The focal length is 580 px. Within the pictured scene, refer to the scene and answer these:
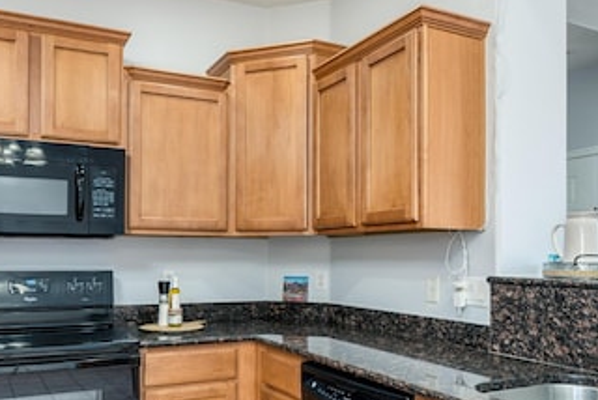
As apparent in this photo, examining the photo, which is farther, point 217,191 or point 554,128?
point 217,191

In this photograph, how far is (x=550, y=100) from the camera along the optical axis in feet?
7.88

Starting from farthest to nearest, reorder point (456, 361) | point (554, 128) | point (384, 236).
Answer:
point (384, 236)
point (554, 128)
point (456, 361)

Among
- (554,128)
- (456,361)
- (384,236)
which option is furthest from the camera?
(384,236)

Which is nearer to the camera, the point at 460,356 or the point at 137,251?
the point at 460,356

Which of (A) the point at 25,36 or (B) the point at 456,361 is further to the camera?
(A) the point at 25,36

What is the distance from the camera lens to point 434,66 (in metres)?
2.24

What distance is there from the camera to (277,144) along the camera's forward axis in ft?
9.51

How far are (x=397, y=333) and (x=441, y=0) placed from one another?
1.48m

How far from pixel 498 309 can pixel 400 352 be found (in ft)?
1.29

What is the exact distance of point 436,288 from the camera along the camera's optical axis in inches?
98.1

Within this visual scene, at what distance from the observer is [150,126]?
2.81 meters

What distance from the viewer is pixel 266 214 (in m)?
2.88

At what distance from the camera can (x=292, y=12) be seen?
3.48m

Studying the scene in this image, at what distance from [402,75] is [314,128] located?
65 cm

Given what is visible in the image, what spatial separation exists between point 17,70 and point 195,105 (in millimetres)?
819

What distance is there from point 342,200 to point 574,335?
3.61 ft

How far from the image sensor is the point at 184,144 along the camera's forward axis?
2.87m

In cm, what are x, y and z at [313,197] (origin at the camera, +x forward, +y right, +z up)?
(284, 6, 1)

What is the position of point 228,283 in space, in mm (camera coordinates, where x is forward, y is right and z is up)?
(3243, -401, -477)

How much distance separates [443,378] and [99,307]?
5.86 ft

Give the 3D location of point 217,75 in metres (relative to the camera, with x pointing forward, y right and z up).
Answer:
(3.13, -0.44, 0.65)

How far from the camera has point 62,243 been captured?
281cm
